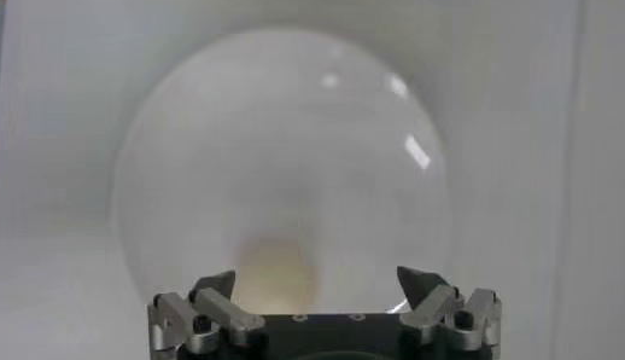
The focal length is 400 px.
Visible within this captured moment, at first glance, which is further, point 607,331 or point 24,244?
point 607,331

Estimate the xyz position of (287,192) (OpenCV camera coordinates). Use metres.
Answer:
(-0.024, 0.012, 0.379)

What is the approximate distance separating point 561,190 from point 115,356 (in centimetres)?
51.0

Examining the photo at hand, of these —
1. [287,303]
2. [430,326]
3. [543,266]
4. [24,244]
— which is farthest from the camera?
[543,266]

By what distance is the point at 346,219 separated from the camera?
39.7 cm

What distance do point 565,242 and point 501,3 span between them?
0.290 m

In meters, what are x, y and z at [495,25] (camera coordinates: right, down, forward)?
(0.205, -0.172, 0.452)

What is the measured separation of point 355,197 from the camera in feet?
1.307

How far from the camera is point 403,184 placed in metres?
0.408

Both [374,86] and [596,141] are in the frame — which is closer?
[374,86]

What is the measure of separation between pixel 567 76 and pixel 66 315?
585mm

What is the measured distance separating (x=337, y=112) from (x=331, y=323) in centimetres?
25.9

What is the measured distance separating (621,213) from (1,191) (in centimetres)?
67.1

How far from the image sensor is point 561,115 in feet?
1.572

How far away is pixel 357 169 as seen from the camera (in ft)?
1.307

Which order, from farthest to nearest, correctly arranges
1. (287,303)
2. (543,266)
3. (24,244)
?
(543,266), (287,303), (24,244)

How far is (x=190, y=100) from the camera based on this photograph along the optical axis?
0.339m

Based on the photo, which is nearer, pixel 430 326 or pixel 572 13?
pixel 430 326

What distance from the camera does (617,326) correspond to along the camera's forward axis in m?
0.506

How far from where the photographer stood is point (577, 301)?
1.599ft

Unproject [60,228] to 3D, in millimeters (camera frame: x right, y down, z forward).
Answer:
(-210, 41, 323)

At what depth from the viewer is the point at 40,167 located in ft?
1.047

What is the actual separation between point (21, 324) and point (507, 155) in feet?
1.652
